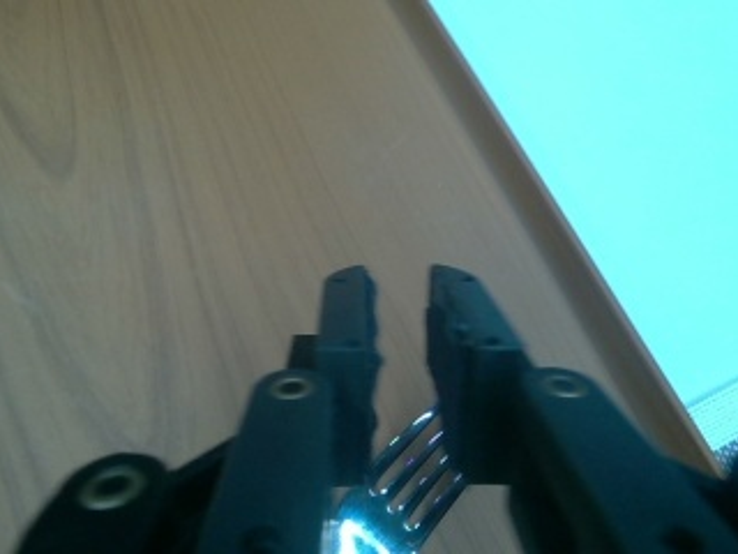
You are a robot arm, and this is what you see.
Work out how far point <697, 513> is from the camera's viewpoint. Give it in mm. 49
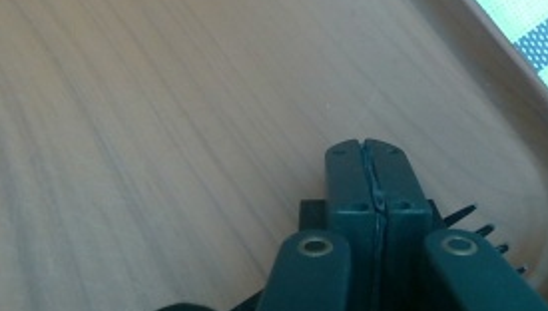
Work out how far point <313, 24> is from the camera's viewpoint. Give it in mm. 123
